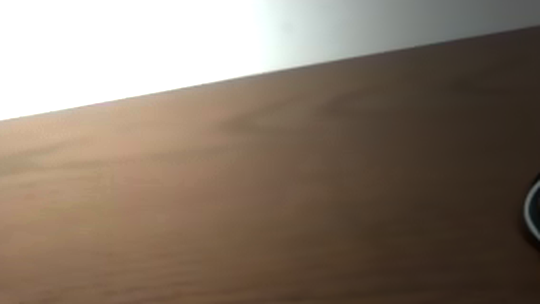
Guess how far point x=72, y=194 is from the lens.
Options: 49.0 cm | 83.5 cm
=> 49.0 cm
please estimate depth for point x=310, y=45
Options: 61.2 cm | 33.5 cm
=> 61.2 cm
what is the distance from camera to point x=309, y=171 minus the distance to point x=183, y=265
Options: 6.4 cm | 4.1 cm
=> 6.4 cm
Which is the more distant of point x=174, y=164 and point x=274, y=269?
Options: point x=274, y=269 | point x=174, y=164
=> point x=174, y=164
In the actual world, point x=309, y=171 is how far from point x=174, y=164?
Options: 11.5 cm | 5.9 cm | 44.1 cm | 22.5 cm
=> 11.5 cm
